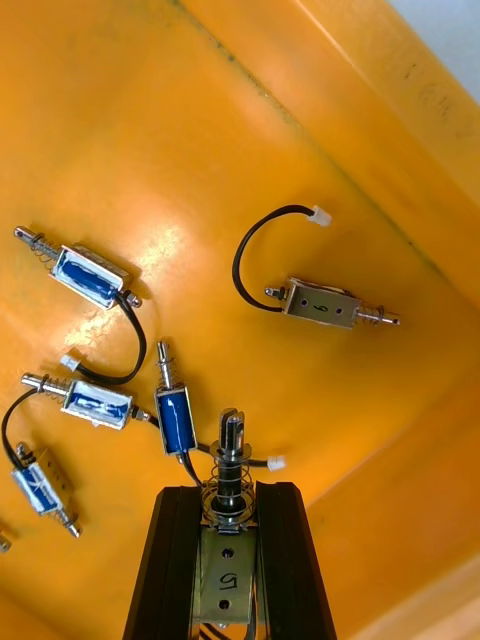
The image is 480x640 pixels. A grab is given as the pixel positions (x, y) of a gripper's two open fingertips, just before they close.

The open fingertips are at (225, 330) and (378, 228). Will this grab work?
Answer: No

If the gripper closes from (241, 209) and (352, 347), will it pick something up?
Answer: Yes

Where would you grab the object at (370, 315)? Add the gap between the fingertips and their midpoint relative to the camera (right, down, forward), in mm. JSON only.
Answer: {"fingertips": [[232, 193], [346, 357]], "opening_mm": 88, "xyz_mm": [26, -13, 169]}

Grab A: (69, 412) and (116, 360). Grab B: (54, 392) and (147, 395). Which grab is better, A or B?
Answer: A

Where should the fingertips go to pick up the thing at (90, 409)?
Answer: [[80, 422], [104, 356]]

